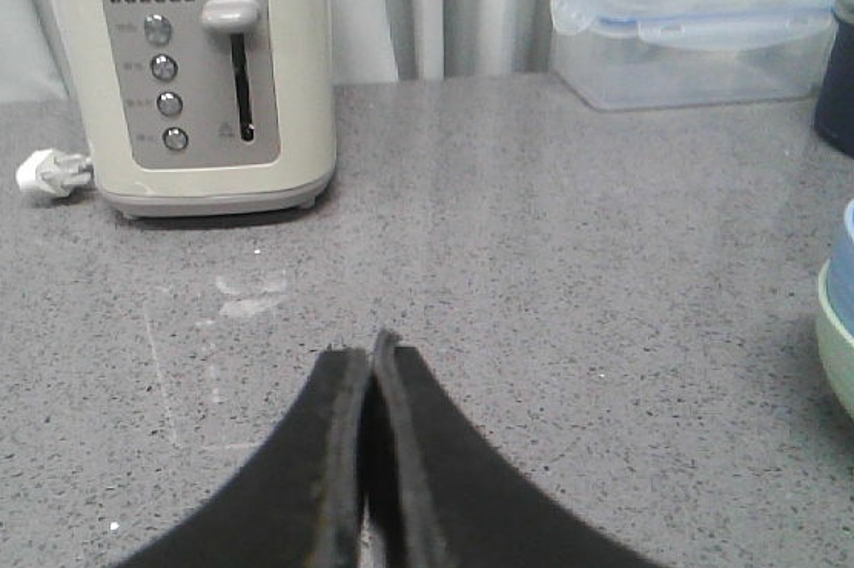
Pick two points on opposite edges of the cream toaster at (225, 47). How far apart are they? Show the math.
Physical size ≈ 14.0 cm
Edge pixels: (68, 57), (327, 42)
Size in the image = √((327 − 68)² + (57 − 42)²) = 259 px
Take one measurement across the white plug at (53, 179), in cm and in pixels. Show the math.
Physical size ≈ 3.1 cm
Edge pixels: (53, 149), (53, 197)
Size in the image = 197 − 149 = 48 px
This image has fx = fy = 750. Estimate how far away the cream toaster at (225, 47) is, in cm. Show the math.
Depth = focal length × physical size ÷ size in the image = 750 × 14.0 ÷ 259 = 40.5 cm
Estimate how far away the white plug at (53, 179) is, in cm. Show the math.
Depth = focal length × physical size ÷ size in the image = 750 × 3.1 ÷ 48 = 48.4 cm
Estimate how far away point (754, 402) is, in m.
0.32
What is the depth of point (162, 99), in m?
0.41
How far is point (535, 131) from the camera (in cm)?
58.3
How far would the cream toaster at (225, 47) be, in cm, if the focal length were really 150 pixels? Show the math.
Depth = focal length × physical size ÷ size in the image = 150 × 14.0 ÷ 259 = 8.1 cm
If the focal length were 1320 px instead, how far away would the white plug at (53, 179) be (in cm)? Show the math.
Depth = focal length × physical size ÷ size in the image = 1320 × 3.1 ÷ 48 = 85.2 cm
